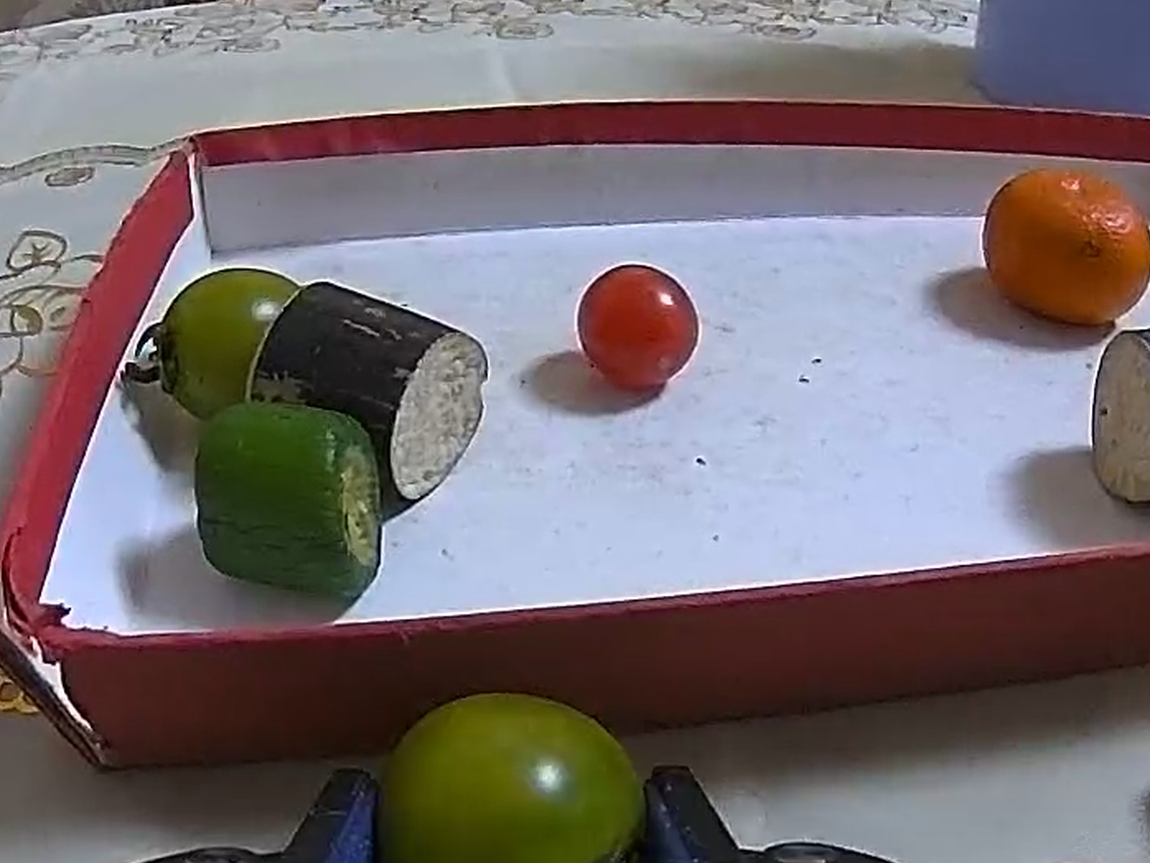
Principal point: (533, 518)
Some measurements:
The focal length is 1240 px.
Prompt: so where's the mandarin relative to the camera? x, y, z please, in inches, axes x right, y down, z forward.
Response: (5.4, -2.5, 10.8)

